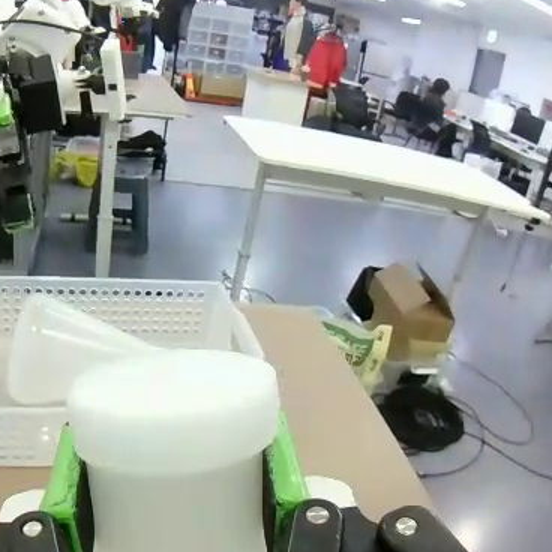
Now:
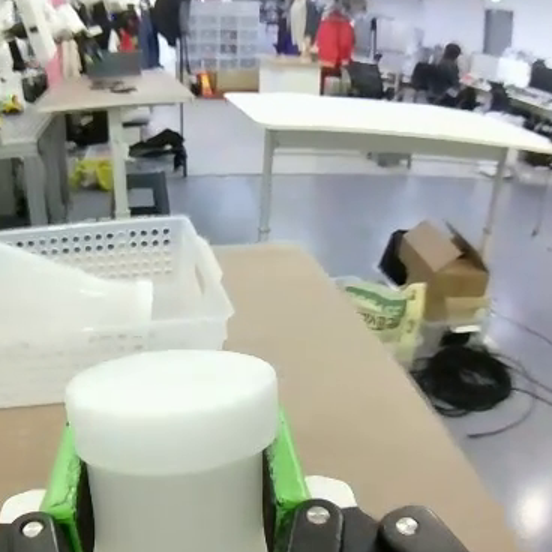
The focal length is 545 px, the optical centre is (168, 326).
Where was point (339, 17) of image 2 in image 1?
[334, 38]
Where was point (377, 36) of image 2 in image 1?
[365, 58]
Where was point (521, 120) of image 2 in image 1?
[498, 165]
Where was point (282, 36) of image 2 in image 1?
[273, 49]
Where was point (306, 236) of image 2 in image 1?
[277, 257]
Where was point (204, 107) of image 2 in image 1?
[186, 110]
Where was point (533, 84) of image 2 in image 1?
[515, 129]
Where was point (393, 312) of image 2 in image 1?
[360, 350]
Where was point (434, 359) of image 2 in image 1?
[390, 396]
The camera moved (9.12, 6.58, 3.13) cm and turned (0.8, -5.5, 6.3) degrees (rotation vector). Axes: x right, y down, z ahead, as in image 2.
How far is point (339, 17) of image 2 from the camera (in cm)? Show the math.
In image 1: (334, 38)
Lens distortion: too large to triangulate
Estimated depth ≈ 449.5 cm
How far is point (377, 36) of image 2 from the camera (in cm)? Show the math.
In image 1: (365, 58)
Lens distortion: too large to triangulate
Estimated depth ≈ 523.5 cm
